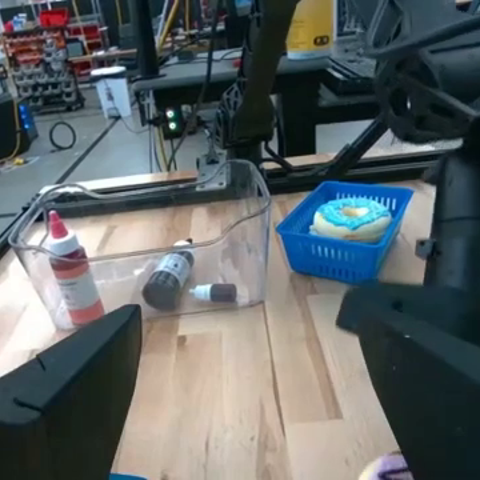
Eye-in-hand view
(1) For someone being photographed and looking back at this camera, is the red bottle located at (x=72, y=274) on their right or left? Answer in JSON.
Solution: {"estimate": "right"}
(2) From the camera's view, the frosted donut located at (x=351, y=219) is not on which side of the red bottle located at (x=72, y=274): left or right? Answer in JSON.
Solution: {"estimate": "left"}
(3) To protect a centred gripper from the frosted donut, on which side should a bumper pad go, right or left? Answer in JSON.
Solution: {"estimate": "right"}
